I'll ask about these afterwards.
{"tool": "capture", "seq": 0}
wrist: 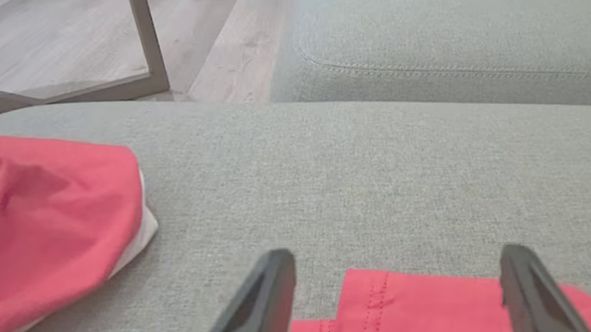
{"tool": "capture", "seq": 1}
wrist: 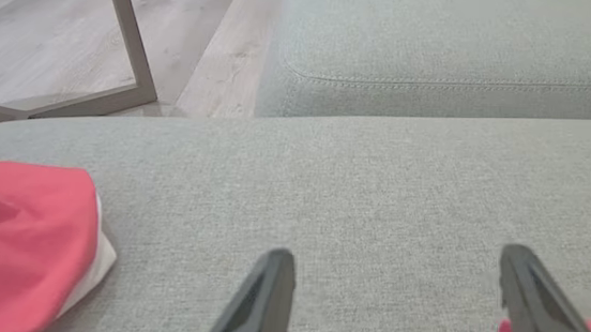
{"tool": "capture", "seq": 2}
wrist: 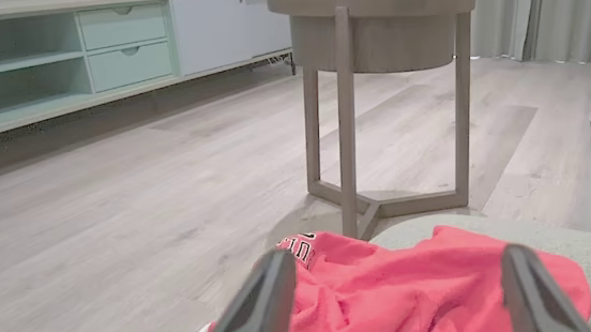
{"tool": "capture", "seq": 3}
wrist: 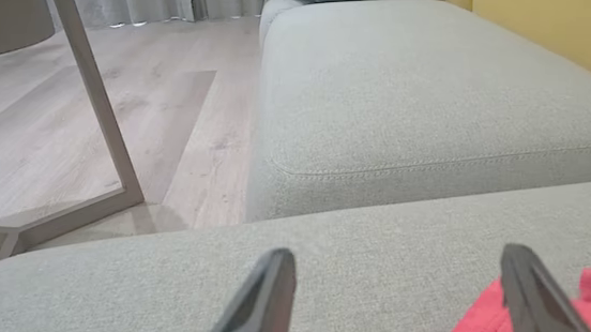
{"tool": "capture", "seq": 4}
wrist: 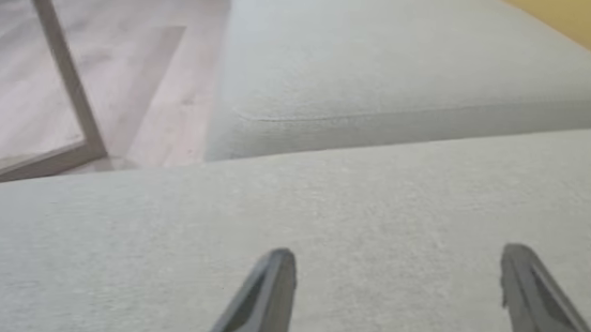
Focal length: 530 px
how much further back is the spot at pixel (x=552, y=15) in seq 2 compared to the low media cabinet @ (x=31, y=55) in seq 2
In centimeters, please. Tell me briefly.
Depth difference is 137.3 centimetres.
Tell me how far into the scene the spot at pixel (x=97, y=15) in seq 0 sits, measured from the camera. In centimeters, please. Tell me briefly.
Maybe 179.9 centimetres.
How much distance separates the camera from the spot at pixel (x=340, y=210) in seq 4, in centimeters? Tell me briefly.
33.9 centimetres or so.
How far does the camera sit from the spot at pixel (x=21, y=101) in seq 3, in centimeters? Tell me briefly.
About 223.4 centimetres.
